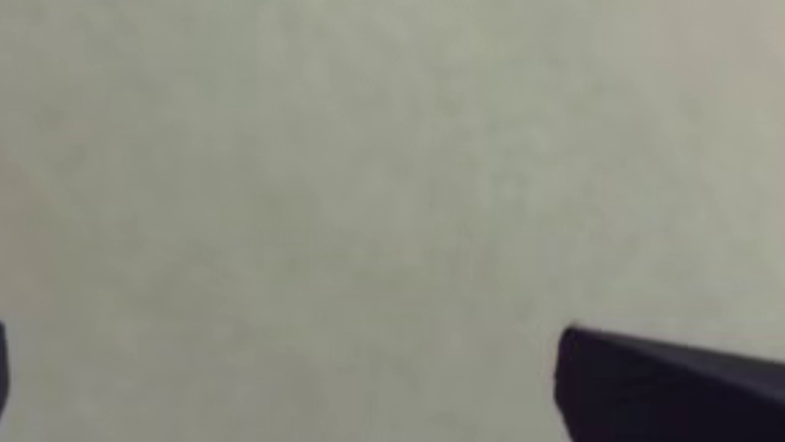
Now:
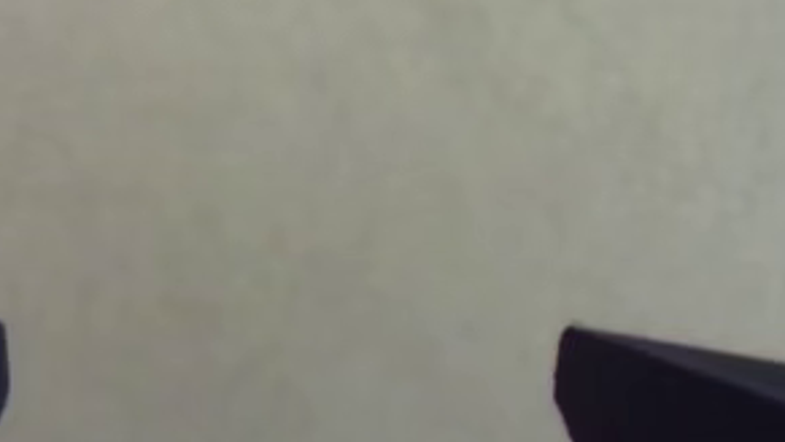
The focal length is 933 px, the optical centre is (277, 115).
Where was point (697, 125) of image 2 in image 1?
[544, 216]
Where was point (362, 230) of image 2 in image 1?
[241, 417]
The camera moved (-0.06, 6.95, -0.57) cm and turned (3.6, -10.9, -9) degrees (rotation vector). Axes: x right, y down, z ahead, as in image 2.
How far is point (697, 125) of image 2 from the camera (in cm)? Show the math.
In image 1: (544, 216)
Lens distortion: too large to triangulate
Estimated depth: about 29.3 cm
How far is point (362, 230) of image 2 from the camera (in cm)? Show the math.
In image 1: (241, 417)
Lens distortion: too large to triangulate
Estimated depth: about 24.7 cm
